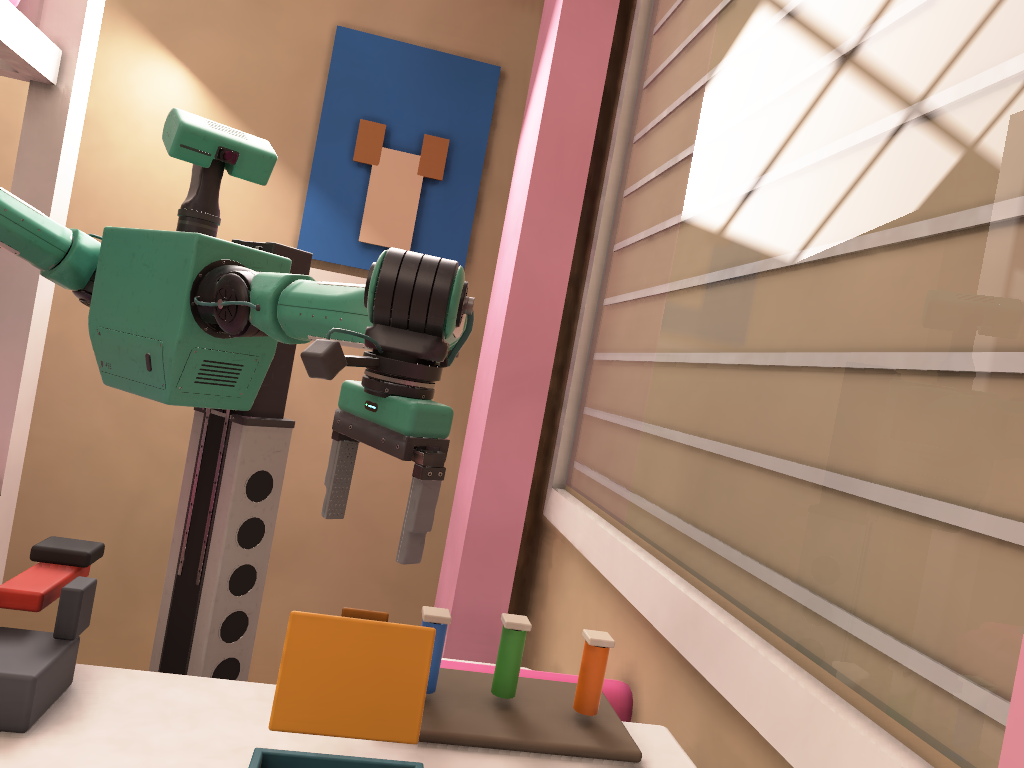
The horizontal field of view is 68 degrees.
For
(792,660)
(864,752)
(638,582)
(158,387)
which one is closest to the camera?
(864,752)

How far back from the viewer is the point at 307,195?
2356 millimetres

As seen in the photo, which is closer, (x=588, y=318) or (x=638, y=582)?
(x=638, y=582)

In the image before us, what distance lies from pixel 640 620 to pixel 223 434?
88.5cm

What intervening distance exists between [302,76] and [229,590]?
1603mm

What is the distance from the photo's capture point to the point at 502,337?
1737mm

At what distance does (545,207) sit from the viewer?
174.2 centimetres

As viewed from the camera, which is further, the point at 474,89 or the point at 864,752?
the point at 474,89

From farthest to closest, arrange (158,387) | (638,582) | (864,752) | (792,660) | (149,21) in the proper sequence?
(149,21) > (158,387) > (638,582) > (792,660) > (864,752)

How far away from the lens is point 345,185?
2.37 m

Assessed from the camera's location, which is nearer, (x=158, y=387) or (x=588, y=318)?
(x=158, y=387)

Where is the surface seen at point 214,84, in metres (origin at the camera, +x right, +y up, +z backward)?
(-0.904, 0.910, -2.317)

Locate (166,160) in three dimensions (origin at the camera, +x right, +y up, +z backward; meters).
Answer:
(-1.043, 0.675, -2.303)

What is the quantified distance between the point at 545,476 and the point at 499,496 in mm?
220

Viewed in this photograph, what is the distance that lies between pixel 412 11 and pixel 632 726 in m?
2.24

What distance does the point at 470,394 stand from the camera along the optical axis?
97.83 inches

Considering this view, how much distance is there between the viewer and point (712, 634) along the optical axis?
878 mm

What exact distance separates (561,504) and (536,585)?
1.020 feet

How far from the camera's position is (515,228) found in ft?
5.99

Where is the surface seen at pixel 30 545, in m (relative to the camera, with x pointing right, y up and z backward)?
(-1.441, -0.483, -2.282)

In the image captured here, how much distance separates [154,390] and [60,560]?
578 mm

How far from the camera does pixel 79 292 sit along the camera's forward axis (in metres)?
1.51

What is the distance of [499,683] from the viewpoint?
2.727 feet
